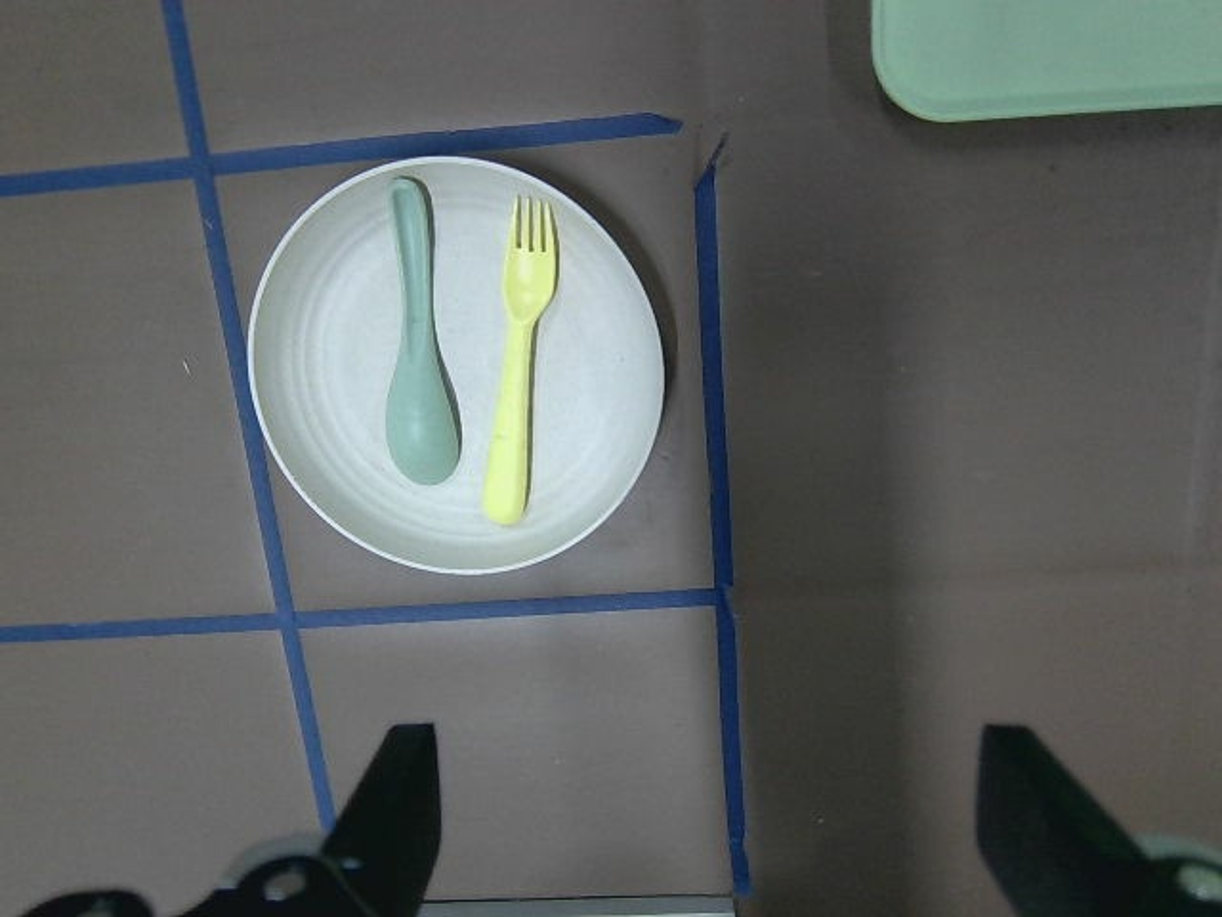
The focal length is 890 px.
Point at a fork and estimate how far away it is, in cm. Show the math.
Location: (531, 266)
Edges: (507, 524), (536, 201)
Size in pixels = √((536 − 507)² + (524 − 201)²) = 324 px
True size ≈ 16.0 cm
Depth = focal length × true size ÷ size in pixels = 890 × 16.0 ÷ 324 = 44.0 cm
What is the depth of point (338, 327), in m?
0.444
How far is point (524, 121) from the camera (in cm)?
41.5
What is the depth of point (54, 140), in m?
0.422
